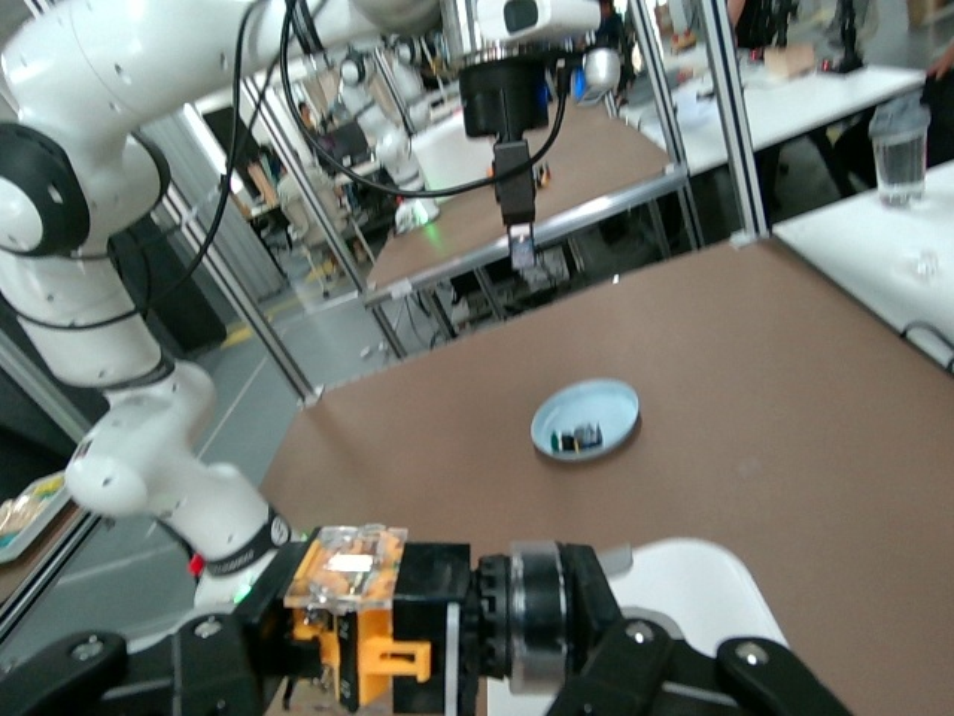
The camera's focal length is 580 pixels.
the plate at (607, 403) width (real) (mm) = 175
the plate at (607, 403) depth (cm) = 98
